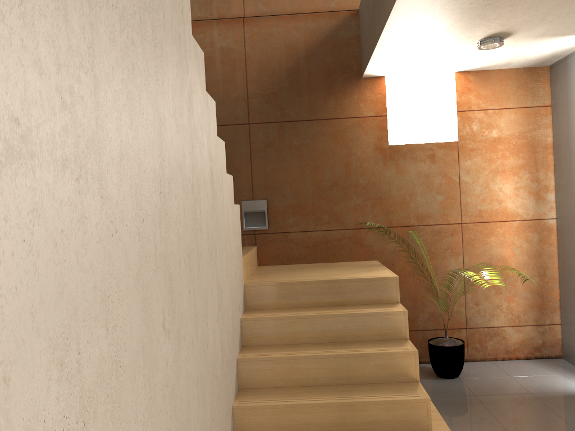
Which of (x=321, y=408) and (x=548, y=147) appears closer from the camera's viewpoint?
(x=321, y=408)

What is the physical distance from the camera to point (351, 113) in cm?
434

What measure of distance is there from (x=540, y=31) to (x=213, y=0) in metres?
2.71

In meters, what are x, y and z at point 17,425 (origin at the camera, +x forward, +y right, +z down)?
(0.74, -0.40, 0.31)

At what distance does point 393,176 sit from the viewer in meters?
4.34

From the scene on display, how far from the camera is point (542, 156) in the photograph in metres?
4.29

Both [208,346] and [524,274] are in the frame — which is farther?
[524,274]

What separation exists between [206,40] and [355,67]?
4.35 ft

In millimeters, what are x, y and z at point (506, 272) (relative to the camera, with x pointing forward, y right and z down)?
(4320, 1902, 494)

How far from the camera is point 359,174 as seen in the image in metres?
4.35

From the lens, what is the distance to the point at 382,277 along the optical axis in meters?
3.36

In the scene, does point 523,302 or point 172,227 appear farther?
point 523,302

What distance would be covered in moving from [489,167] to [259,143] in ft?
6.61

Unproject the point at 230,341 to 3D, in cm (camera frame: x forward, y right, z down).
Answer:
(271, -31, 69)

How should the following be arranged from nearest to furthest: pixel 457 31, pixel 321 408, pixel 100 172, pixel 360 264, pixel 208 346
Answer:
pixel 100 172
pixel 208 346
pixel 321 408
pixel 457 31
pixel 360 264

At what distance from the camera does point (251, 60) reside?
14.3 ft

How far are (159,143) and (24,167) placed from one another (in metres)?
0.78

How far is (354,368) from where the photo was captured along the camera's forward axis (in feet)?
9.44

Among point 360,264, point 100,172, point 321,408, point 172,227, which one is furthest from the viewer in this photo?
point 360,264

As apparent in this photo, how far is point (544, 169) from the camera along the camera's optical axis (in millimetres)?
4296

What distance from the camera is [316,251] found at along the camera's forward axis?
4.38 meters

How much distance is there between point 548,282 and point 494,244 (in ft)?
1.84

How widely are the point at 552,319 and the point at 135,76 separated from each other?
4208 millimetres
